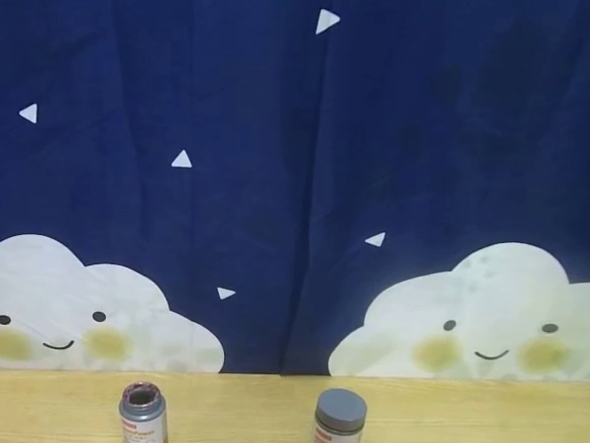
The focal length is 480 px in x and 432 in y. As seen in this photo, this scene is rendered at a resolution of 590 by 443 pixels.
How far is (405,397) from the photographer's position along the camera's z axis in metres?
0.684

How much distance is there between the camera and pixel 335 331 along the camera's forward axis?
0.667m

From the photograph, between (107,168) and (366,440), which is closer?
(107,168)

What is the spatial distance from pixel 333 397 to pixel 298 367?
0.570ft

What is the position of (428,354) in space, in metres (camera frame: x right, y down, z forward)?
(0.186, 0.210, 0.710)

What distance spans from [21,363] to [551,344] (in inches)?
29.55

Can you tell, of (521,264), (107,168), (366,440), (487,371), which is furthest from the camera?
(487,371)

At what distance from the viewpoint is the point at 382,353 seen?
2.283ft

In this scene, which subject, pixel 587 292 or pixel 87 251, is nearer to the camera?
pixel 87 251

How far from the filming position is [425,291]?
66.8 centimetres

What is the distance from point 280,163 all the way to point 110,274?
0.880 feet

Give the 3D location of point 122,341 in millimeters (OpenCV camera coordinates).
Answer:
(-241, 187, 638)

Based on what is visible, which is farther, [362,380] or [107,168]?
[362,380]

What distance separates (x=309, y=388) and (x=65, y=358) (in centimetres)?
35.7

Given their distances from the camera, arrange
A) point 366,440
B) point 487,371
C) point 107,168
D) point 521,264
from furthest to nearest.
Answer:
point 487,371 → point 521,264 → point 366,440 → point 107,168

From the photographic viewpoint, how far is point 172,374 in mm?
673

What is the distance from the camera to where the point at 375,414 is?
64.6 centimetres

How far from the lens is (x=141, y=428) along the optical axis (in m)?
0.484

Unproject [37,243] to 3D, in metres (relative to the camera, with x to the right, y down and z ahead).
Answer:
(-0.320, 0.027, 0.560)

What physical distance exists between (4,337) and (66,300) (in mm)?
116

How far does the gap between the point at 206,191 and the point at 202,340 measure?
23.7 cm

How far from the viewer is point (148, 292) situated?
0.614 metres

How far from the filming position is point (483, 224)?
2.080 ft
